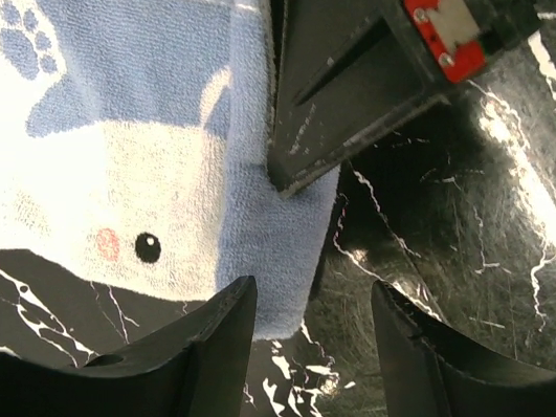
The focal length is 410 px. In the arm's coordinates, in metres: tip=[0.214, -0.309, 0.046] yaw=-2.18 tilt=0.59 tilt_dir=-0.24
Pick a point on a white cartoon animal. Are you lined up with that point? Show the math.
White cartoon animal: at (109, 161)
Where the gripper would land: (333, 256)
Offset right in the picture ≈ -0.094 m
Offset up in the picture ≈ 0.042 m
Picture right, in the arm's axes = (cos(yaw), sin(yaw)) = (cos(-2.18), sin(-2.18)) = (-0.572, -0.820)
Picture up, in the arm's axes = (-sin(yaw), cos(yaw)) = (0.820, -0.572)
Move = offset right × picture right + offset up × picture up = -0.094 × (-0.572, -0.820) + 0.042 × (0.820, -0.572) = (0.088, 0.053) m
New position = tip + move = (0.214, -0.309) + (0.088, 0.053) = (0.302, -0.256) m
Length of the move = √(0.088² + 0.053²) = 0.103 m
Lined up (within 0.02 m)? 0.103 ≥ 0.02, so no
